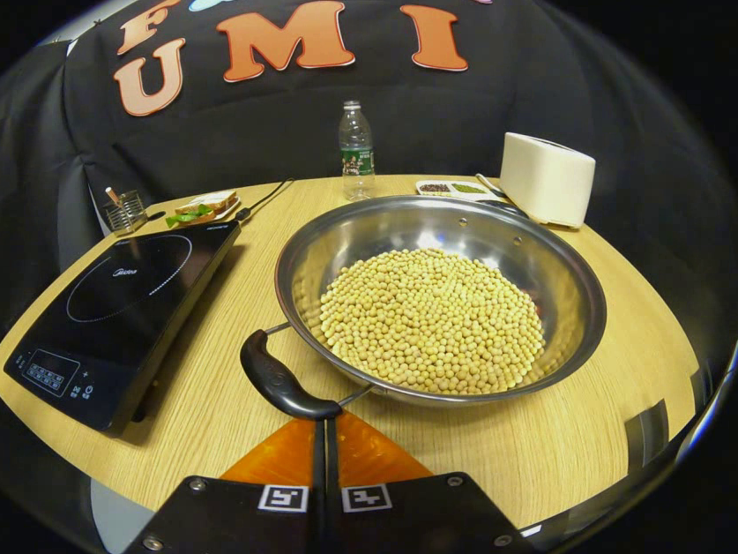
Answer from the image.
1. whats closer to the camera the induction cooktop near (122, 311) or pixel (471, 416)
Pixel (471, 416) is closer.
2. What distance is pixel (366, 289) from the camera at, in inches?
Roughly 10.5 inches from the viewpoint.
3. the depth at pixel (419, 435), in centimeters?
Pixel (419, 435) sits about 15.6 centimeters away.
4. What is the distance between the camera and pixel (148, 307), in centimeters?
Around 20.0 centimeters.
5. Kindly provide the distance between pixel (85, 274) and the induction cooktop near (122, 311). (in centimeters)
My estimate is 18.4 centimeters.
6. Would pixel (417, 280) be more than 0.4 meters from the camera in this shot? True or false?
False.
